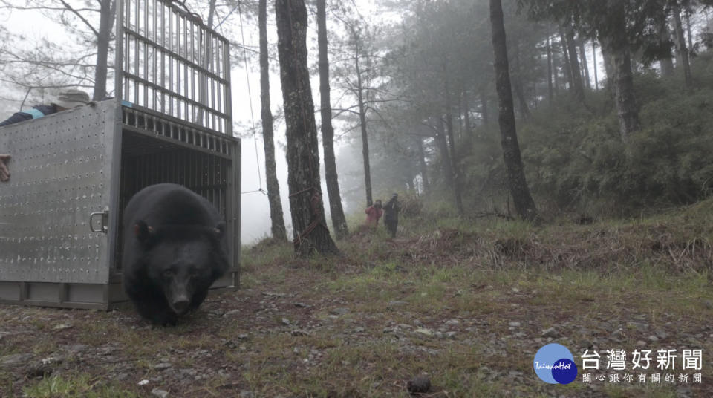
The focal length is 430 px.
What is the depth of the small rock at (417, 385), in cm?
219.7
